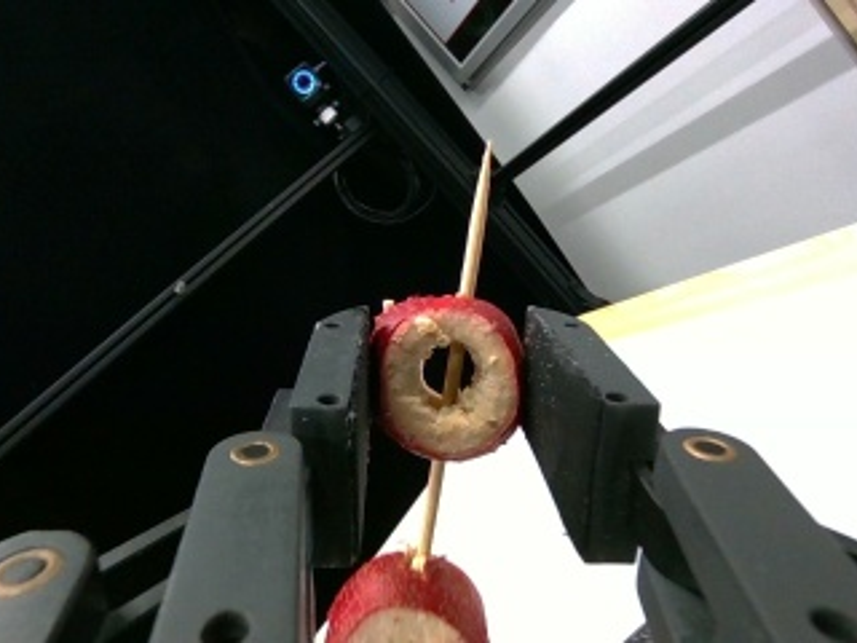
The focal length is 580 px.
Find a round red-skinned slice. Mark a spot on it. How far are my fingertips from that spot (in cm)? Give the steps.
Where the fingertips would meet: pixel (446, 355), depth ≈ 11.2 cm
Round red-skinned slice: pixel (400, 604), depth ≈ 10.5 cm
Forward = object depth - fingertip depth = 10.5 - 11.2 = -0.7 cm
Right of the fingertips ≈ -0.9 cm
Down from the fingertips ≈ 4.4 cm
Distance = √(forward² + right² + down²) = √((-0.7)² + (-0.9)² + 4.4²) = 4.5 cm
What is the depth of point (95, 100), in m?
1.268
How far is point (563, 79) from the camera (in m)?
1.540
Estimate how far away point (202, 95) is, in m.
1.387
